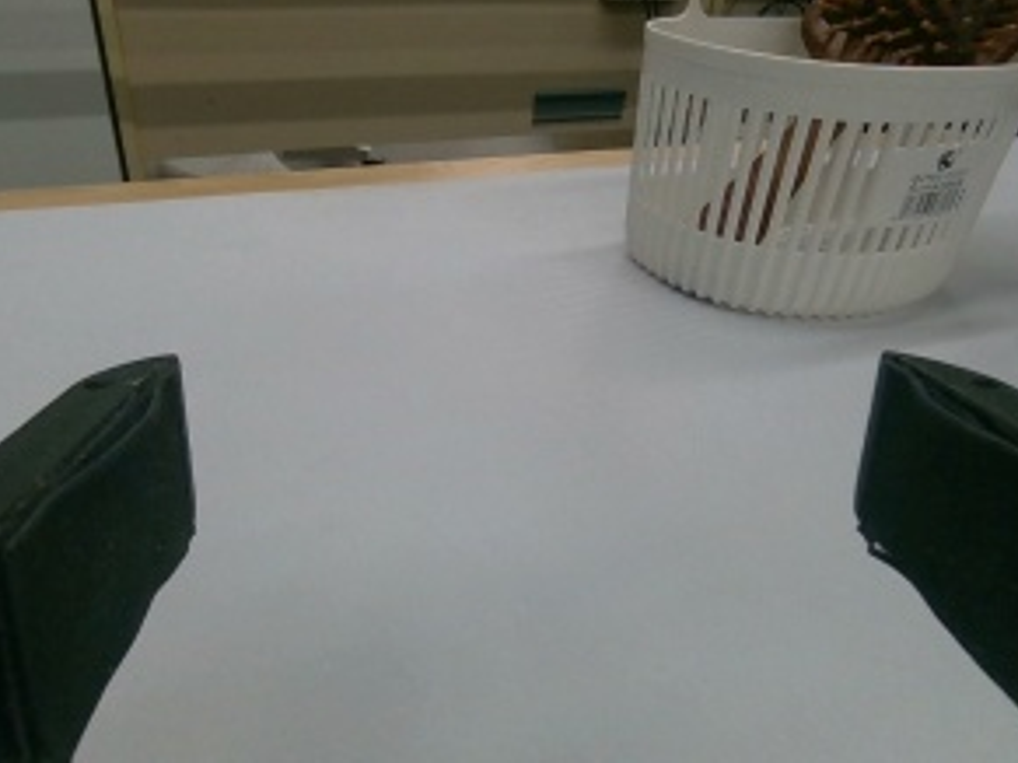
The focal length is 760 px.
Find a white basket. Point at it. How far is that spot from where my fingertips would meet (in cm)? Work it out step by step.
Where the fingertips would meet: at (506, 393), depth ≈ 11.4 cm
White basket: at (820, 187), depth ≈ 27.8 cm
Forward = object depth - fingertip depth = 27.8 - 11.4 = 16.4 cm
Right of the fingertips ≈ 13.0 cm
Down from the fingertips ≈ -6.5 cm
Straight-line distance = √(forward² + right² + down²) = √(16.4² + 13.0² + (-6.5)²) = 21.9 cm
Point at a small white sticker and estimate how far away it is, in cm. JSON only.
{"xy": [935, 194], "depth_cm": 28.4}
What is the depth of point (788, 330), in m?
0.30
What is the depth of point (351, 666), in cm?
16.7
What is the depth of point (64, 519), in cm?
6.5
